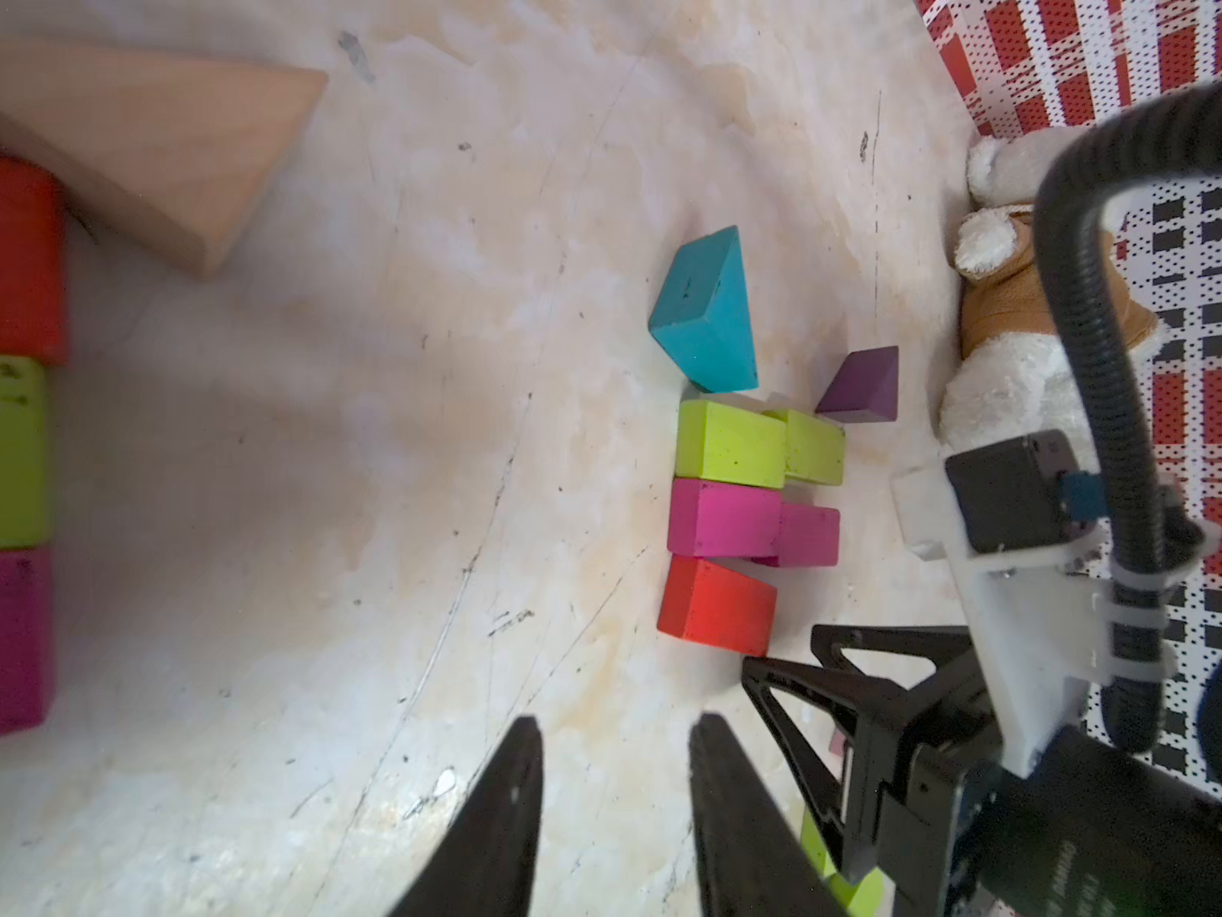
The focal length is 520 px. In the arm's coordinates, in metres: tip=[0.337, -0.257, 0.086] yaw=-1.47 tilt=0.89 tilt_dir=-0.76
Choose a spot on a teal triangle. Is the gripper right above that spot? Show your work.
Teal triangle: pixel (706, 310)
Going straight down, the gripper lands at: (443, 655)
Offset right in the image ~ 0.078 m
Offset up in the image ~ 0.103 m
Image right, in the arm's axes = (cos(yaw), sin(yaw)) = (cos(-1.47), sin(-1.47)) = (0.101, -0.995)
Image up, in the arm's axes = (-sin(yaw), cos(yaw)) = (0.995, 0.101)
Move = offset right * image right + offset up * image up = 0.078 * (0.101, -0.995) + 0.103 * (0.995, 0.101) = (0.110, -0.067) m
Goal = tip + move = (0.337, -0.257) + (0.110, -0.067) = (0.447, -0.324) m
Distance to move = sqrt(0.110**2 + (-0.067)**2) = 0.129 m
Lined up (within 0.02 m)? 0.129 >= 0.02, so no
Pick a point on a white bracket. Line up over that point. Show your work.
White bracket: pixel (1016, 620)
Going straight down, the gripper lands at: (443, 655)
Offset right in the image ~ 0.136 m
Offset up in the image ~ 0.005 m
Image right, in the arm's axes = (cos(yaw), sin(yaw)) = (cos(-1.47), sin(-1.47)) = (0.101, -0.995)
Image up, in the arm's axes = (-sin(yaw), cos(yaw)) = (0.995, 0.101)
Move = offset right * image right + offset up * image up = 0.136 * (0.101, -0.995) + 0.005 * (0.995, 0.101) = (0.019, -0.135) m
Goal = tip + move = (0.337, -0.257) + (0.019, -0.135) = (0.356, -0.392) m
Distance to move = sqrt(0.019**2 + (-0.135)**2) = 0.136 m
Lined up before the move (within 0.02 m)? 0.136 >= 0.02, so no
